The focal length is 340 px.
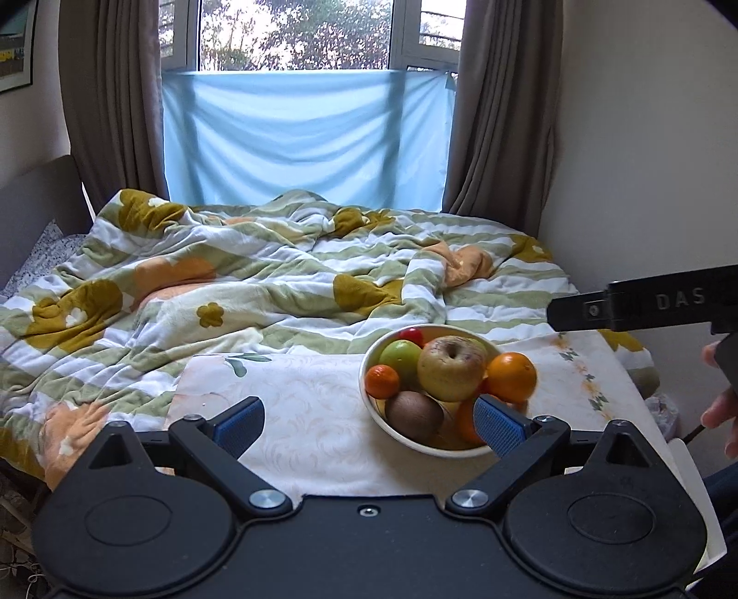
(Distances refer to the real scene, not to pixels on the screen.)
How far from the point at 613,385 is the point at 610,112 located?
981mm

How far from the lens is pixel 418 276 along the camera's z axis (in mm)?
840

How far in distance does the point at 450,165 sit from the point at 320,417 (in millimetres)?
1299

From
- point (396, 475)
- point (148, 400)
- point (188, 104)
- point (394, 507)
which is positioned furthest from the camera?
point (188, 104)

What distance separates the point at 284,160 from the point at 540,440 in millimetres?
1517

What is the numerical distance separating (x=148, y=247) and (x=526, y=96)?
1465 millimetres

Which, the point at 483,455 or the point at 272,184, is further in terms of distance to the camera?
the point at 272,184

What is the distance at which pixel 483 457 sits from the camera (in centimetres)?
32.9

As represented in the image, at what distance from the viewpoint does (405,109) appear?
1263mm

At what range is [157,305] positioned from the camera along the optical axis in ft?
2.344

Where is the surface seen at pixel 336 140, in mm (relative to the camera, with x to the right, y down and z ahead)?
(-138, -775, 1323)

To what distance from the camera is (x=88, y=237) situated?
0.769 metres

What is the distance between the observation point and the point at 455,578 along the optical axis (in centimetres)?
4.2

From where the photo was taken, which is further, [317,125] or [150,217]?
[317,125]

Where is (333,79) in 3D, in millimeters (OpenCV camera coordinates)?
(-145, -992, 1147)

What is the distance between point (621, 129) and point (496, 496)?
1.234 meters

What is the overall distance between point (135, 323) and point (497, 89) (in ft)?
4.707

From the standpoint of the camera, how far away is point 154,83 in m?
0.878

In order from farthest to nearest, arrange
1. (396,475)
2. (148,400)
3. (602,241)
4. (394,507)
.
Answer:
1. (602,241)
2. (148,400)
3. (396,475)
4. (394,507)

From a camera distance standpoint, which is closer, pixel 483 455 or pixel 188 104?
pixel 483 455

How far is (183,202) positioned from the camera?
1360 mm

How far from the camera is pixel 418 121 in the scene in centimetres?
130.4

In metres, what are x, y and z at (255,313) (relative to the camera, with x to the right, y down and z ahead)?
(-0.253, -0.019, 0.742)
